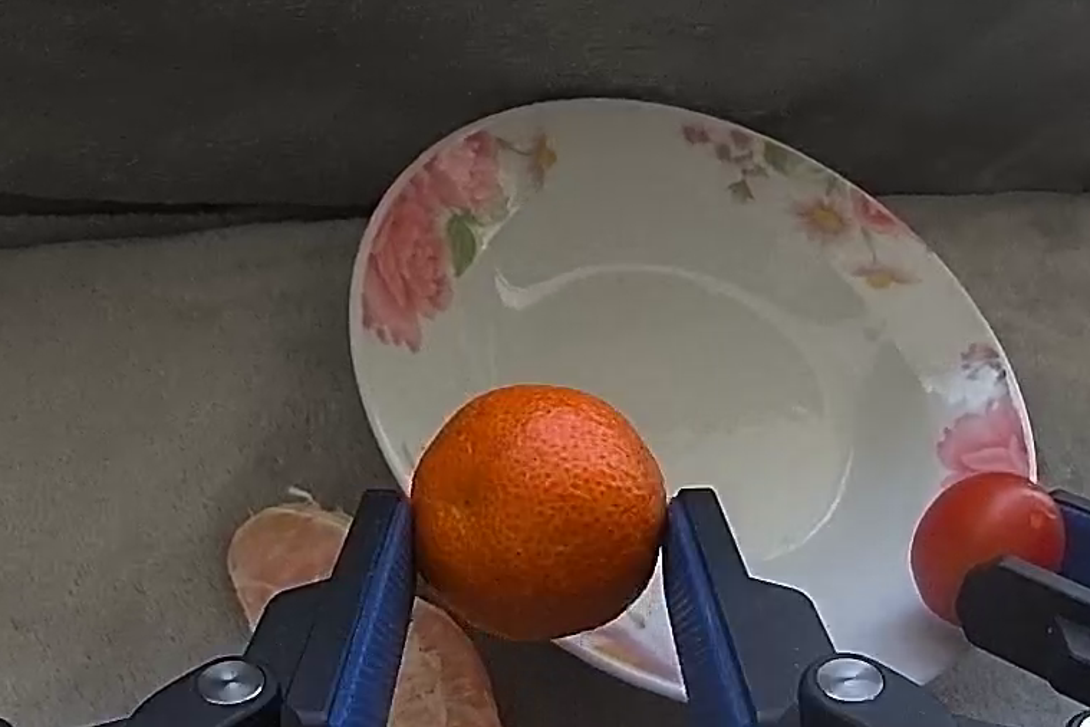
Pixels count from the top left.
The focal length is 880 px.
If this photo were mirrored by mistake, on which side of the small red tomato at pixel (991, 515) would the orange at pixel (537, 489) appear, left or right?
right
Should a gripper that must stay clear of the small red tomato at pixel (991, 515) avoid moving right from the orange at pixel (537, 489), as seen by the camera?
yes
